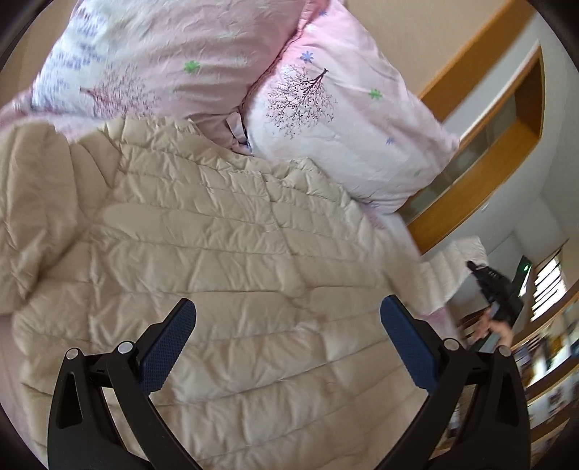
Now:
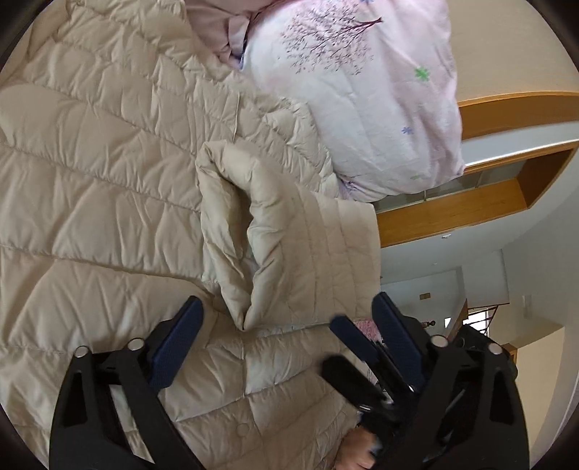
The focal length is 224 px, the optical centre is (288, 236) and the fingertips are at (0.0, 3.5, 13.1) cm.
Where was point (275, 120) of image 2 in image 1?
[291, 181]
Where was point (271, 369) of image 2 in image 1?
[343, 341]
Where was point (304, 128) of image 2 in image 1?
[314, 177]
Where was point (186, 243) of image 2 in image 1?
[265, 271]
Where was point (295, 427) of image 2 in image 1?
[377, 392]
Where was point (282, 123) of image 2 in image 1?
[297, 180]
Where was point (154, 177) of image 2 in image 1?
[234, 241]
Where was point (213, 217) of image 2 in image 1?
[276, 253]
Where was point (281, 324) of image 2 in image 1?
[342, 309]
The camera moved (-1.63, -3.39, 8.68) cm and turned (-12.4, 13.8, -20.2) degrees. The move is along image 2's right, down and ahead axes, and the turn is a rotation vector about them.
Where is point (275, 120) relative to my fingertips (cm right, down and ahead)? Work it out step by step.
In image 1: (291, 181)
Lens distortion: too large to triangulate
Depth ≈ 23.6 cm
Right of the camera ≈ -1.6 cm
Down from the camera ≈ -13.4 cm
From the fingertips = (right, down, depth) - fingertips = (-1.6, -13.4, 23.6) - (0.0, 3.5, 13.1) = (-1.6, -16.9, 10.5) cm
Between the fingers? no
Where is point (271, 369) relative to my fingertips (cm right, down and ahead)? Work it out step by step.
In image 1: (343, 341)
Lens distortion: large, but it mostly cancels out here
With the camera's turn undone = (343, 341) rotated by (12.4, -13.8, 20.2) degrees = (259, 289)
Parallax in y = 289 - 369 = -80 px
Pixels from centre = 289 - 236 = 53 px
Depth = (focal length × move down - pixels from centre × move ahead) / parallax = (224 × (-3.39) - 53 × 8.68) / (-80) = (-759.36 - 460.04) / (-80) = -1219.4 / (-80) = 15.2 cm
Right of the camera ≈ -1.4 cm
Down from the camera ≈ 10.4 cm
From the fingertips = (right, down, depth) - fingertips = (-1.4, 10.4, 15.2) - (0.0, 3.5, 13.1) = (-1.4, 6.9, 2.1) cm
Between the fingers? no
